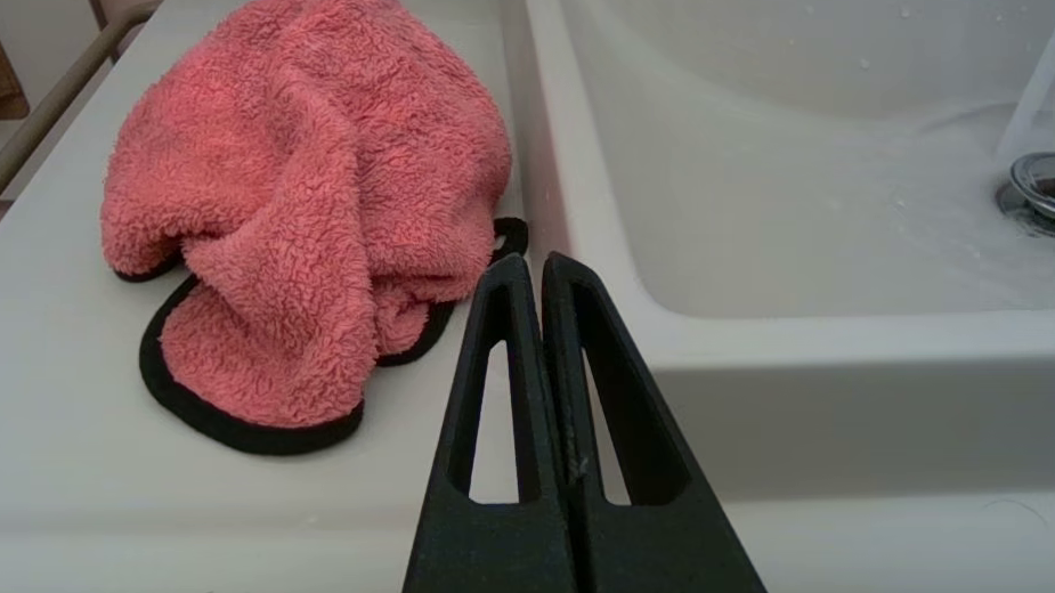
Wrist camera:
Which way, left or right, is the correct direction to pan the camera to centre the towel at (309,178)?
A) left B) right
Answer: A
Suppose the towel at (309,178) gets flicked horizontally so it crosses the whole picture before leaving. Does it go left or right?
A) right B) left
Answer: A
